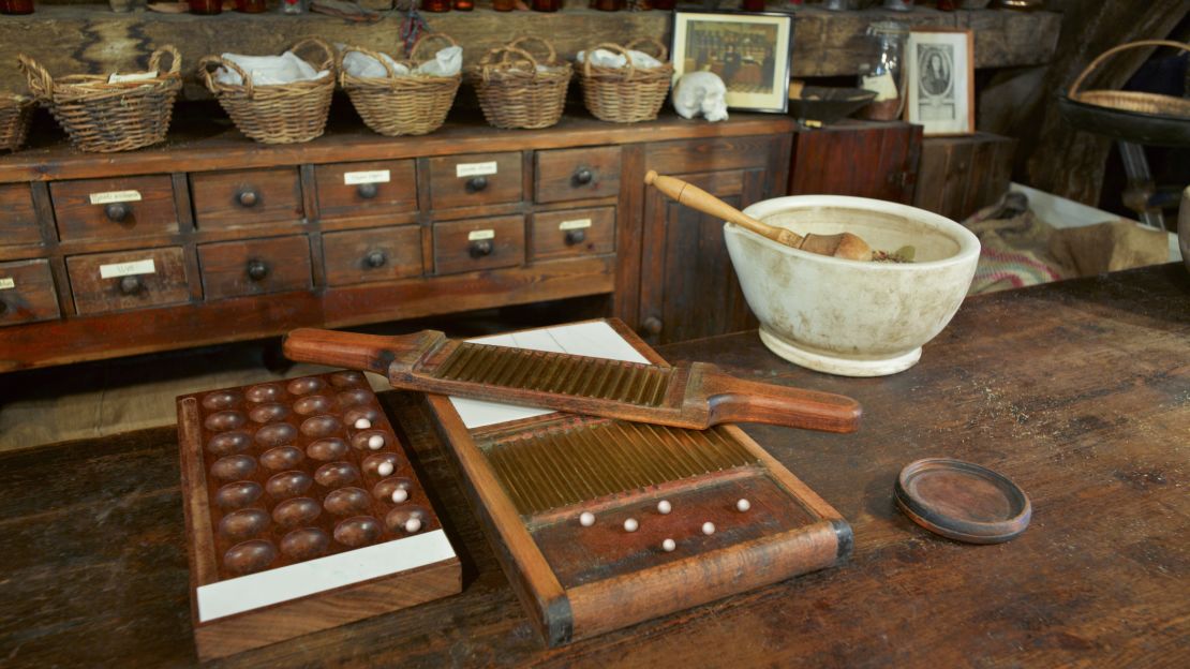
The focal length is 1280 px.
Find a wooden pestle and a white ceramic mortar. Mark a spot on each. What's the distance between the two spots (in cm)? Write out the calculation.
Wooden pestle: at (755, 225), depth: about 106.8 cm
White ceramic mortar: at (852, 291), depth: about 101.4 cm
Offset across the image: about 9.0 cm
Depth offset = 106.8 - 101.4 = 5.4 cm
Distance = sqrt(offset across the image^2 + depth offset^2) = sqrt(9.0^2 + 5.4^2) = 10.5 cm
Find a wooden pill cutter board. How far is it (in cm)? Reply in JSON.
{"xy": [620, 488], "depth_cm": 84.8}
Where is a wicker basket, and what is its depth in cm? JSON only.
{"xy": [109, 104], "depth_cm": 143.8}
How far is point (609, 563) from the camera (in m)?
0.79
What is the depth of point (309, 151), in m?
1.56
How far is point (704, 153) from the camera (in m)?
1.84
